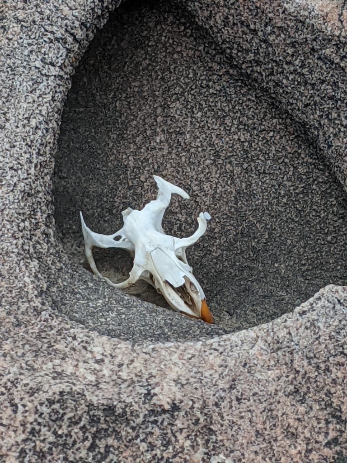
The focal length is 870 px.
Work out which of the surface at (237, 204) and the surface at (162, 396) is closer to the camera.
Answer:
The surface at (162, 396).
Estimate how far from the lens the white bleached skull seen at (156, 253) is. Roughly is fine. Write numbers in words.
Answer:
Three hundred seventy-two millimetres.
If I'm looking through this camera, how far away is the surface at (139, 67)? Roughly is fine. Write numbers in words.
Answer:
Four hundred twelve millimetres.
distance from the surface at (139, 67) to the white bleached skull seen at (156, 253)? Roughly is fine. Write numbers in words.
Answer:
Ninety-six millimetres.
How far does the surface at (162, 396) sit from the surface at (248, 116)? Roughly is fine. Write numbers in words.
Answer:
One hundred fifty-six millimetres.
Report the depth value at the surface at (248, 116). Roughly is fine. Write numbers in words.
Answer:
Four hundred seven millimetres.
